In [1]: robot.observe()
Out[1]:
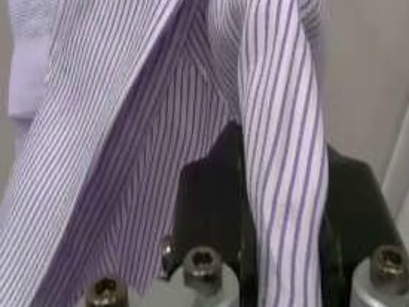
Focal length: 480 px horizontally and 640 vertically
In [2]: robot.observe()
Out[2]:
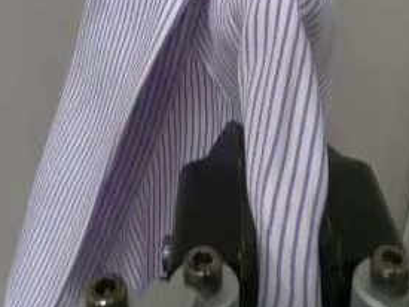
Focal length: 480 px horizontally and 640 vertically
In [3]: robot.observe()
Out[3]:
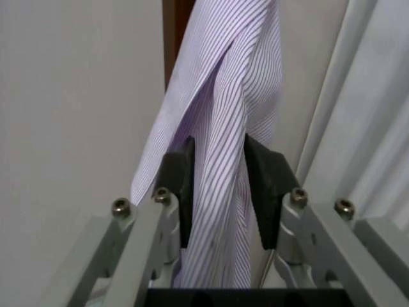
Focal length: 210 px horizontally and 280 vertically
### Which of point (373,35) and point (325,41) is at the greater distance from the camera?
point (325,41)

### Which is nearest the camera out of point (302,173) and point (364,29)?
point (364,29)

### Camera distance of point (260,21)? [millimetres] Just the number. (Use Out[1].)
122

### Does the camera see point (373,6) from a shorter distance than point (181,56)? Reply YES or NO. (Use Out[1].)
NO

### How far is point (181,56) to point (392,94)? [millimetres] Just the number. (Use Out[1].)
547

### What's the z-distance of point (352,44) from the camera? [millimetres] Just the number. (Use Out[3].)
464

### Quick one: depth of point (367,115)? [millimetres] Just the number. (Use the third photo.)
451

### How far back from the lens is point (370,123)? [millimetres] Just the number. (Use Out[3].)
448

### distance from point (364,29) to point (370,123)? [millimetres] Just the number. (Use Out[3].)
149

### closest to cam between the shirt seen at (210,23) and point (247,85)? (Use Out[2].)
point (247,85)

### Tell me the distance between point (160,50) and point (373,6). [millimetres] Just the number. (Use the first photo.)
489

